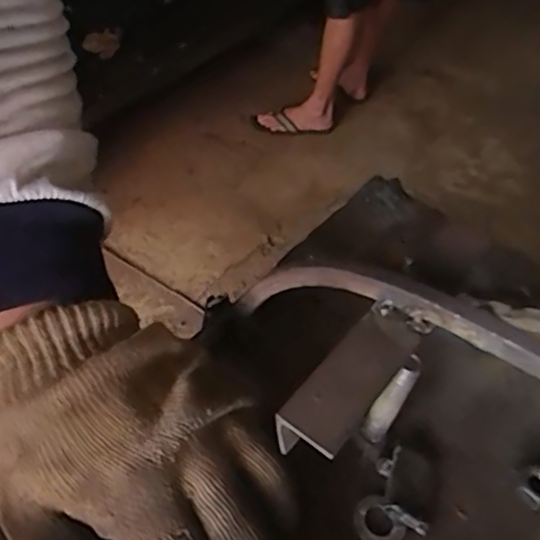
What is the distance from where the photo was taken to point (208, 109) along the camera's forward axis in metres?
1.939

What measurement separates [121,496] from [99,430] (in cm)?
2.5

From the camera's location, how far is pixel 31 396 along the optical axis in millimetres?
236

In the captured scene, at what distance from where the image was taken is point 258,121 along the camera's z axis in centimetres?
185.8

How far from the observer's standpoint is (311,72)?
1.856m

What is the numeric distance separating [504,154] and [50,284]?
5.584ft

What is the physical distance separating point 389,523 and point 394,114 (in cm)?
180.0

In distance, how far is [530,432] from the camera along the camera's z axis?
32.8 cm

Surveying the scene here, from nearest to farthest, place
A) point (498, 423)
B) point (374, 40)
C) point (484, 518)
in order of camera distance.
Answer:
point (484, 518)
point (498, 423)
point (374, 40)

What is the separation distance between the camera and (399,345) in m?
0.240

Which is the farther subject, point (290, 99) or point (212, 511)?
point (290, 99)

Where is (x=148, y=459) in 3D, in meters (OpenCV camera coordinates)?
(-0.045, 0.070, 0.223)

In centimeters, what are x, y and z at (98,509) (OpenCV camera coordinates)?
(-6.3, 8.8, 22.2)

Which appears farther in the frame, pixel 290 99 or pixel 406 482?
pixel 290 99

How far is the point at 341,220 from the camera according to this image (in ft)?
1.413

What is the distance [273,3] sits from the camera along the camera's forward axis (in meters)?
1.853

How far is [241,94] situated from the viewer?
191.8cm

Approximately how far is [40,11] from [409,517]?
0.993ft

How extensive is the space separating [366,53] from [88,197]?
1.643m

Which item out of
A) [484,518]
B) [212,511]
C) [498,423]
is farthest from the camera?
[498,423]

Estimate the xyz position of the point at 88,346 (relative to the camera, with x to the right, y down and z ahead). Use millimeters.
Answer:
(-77, 32, 254)

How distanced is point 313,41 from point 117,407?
179.1cm

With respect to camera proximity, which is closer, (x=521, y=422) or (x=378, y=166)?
(x=521, y=422)
